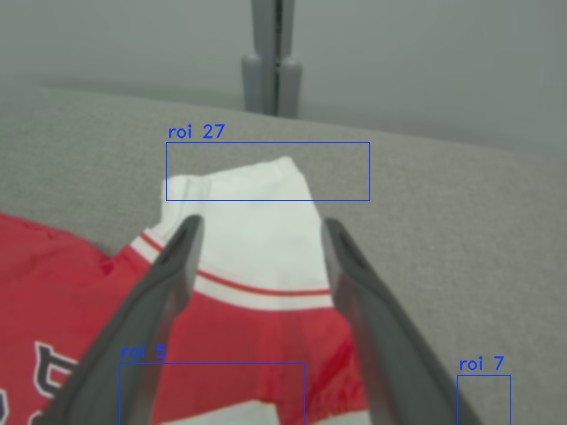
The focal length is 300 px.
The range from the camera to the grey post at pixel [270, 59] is 0.518 m.
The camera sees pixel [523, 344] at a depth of 0.199 m.
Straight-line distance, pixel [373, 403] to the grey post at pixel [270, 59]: 0.550 m.
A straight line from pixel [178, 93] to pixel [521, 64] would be 0.591 m long.
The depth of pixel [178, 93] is 0.610 m.
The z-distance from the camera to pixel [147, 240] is 0.204 m.
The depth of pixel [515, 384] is 0.187 m.
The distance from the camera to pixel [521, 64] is 0.433 m.
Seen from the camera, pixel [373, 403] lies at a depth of 0.067 m.
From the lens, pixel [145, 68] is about 0.568 m away.
